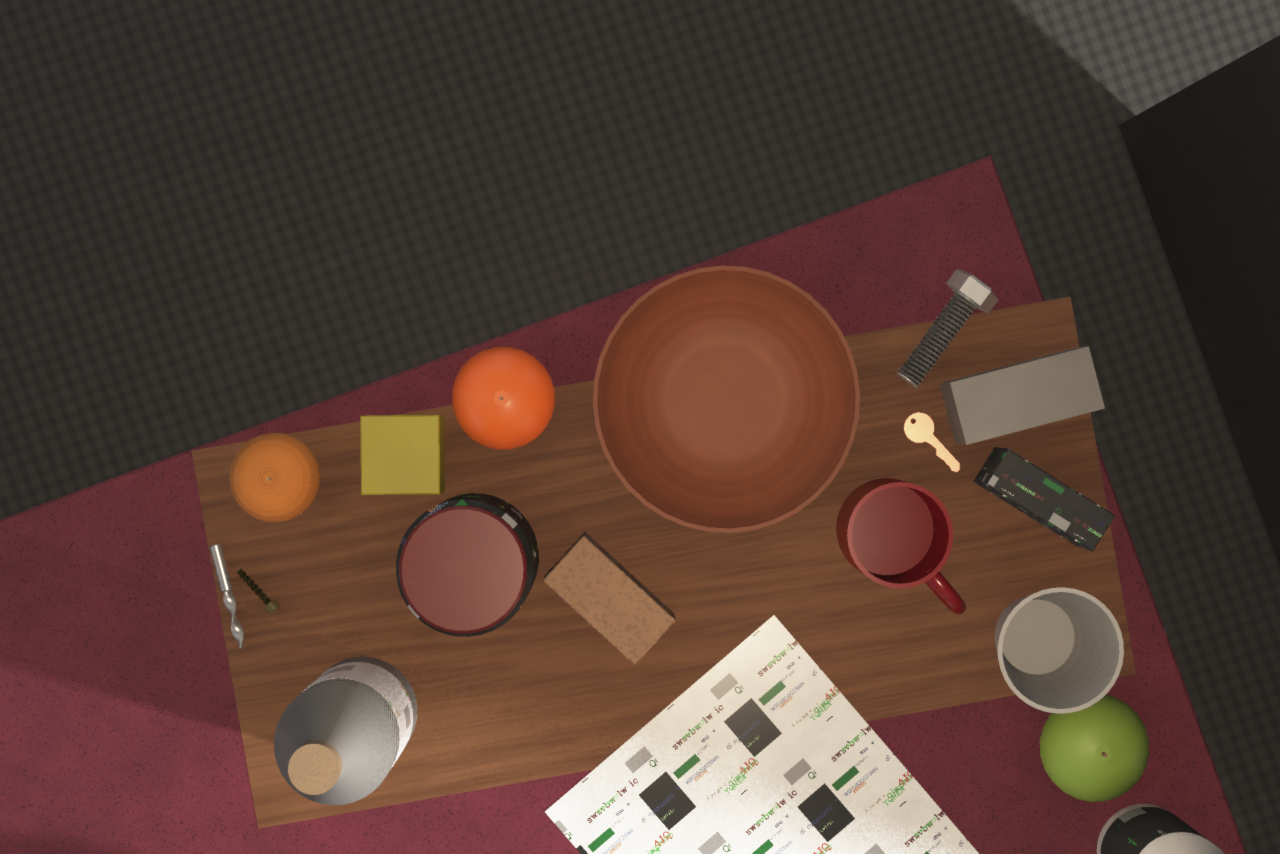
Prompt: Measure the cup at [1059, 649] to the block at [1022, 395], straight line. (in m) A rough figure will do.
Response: 0.2 m

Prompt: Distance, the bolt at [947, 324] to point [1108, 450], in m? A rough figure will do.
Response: 0.7 m

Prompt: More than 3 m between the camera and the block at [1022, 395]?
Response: Nope

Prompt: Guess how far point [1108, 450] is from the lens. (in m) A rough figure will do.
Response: 2.5 m

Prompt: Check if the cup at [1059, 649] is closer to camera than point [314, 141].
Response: Yep

